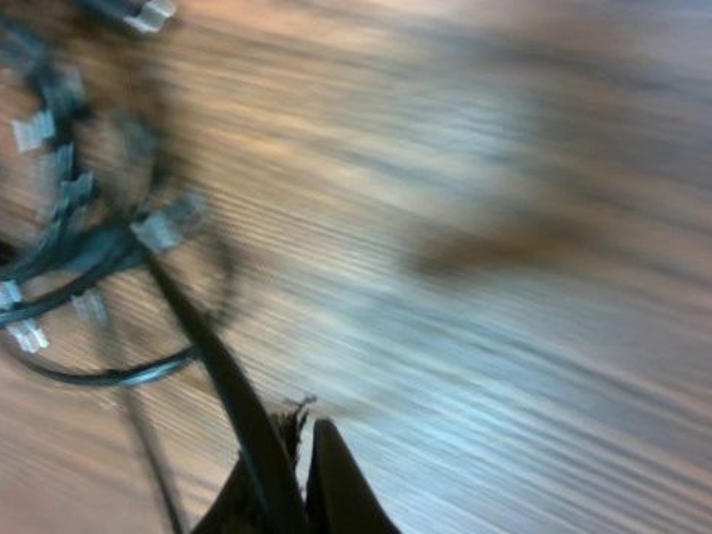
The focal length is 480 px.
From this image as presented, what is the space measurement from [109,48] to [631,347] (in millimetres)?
158

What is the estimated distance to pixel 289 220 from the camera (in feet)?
0.432

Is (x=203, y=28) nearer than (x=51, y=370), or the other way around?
(x=203, y=28)

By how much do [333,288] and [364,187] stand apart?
0.030 m

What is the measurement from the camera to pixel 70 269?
16.8 cm

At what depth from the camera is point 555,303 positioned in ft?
0.381

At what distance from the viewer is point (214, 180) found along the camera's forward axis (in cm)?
13.5

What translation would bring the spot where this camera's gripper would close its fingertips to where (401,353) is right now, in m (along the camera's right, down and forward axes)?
(0.022, -0.011, 0.039)

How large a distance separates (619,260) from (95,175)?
5.92 inches

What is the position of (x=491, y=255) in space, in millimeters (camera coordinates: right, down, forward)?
(32, -3, 117)

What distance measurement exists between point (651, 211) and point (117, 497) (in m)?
0.227

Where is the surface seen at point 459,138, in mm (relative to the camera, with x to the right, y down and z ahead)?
(23, -29, 111)

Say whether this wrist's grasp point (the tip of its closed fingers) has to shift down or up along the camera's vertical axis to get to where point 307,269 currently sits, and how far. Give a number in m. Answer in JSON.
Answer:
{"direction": "up", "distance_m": 0.034}

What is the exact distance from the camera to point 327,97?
0.117 meters

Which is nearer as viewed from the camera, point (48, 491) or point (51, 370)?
point (51, 370)

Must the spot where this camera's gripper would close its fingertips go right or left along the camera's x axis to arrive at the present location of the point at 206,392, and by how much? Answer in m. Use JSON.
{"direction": "left", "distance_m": 0.043}

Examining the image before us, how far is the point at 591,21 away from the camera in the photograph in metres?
0.096

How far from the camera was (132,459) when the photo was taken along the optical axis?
193 mm

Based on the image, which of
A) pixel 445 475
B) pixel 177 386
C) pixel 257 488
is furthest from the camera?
pixel 177 386

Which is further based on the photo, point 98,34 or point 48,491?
point 48,491

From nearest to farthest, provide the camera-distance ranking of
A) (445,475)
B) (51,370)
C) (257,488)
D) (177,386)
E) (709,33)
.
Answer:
(257,488), (709,33), (445,475), (177,386), (51,370)

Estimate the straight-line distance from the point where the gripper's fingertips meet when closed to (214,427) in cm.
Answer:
8.8

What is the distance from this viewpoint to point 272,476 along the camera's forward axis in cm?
6.7

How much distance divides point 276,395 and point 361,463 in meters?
0.034

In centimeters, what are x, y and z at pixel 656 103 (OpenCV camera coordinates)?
(5.7, -3.1, 9.7)

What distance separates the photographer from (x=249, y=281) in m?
0.143

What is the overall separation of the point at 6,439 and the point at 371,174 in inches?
9.29
